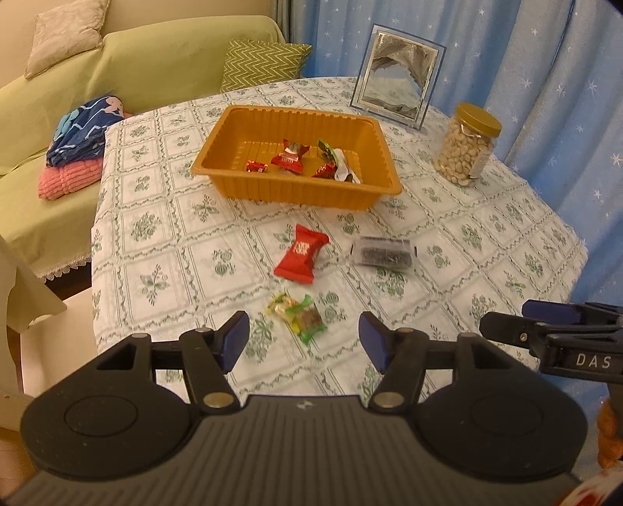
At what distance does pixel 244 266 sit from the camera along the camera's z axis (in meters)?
0.334

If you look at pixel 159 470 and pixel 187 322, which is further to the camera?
pixel 187 322

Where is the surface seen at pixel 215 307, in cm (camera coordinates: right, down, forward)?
(-9.5, 6.5, 29.6)

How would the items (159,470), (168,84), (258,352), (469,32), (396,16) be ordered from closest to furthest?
(159,470) < (258,352) < (469,32) < (396,16) < (168,84)

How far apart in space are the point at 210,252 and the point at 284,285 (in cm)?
9.9

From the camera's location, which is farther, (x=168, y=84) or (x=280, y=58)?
(x=168, y=84)

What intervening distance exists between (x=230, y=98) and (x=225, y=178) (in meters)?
0.384

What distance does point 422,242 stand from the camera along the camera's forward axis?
38.6 centimetres

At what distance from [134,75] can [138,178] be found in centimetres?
104.2

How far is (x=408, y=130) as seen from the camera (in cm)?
60.1

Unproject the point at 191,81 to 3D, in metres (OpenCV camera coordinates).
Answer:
(-0.552, -0.801, 1.176)

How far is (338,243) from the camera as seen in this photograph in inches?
14.62

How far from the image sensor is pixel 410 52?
50.8 centimetres

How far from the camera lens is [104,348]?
0.244m

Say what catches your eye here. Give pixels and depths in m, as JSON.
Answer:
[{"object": "red packet", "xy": [301, 255], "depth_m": 0.322}, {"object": "green sofa", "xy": [78, 101], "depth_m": 0.936}, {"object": "orange tray", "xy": [230, 156], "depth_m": 0.447}, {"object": "green-yellow candy", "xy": [298, 316], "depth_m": 0.279}]

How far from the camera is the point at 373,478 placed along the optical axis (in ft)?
0.123

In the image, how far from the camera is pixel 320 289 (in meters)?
0.324

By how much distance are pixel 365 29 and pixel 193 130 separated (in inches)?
32.91
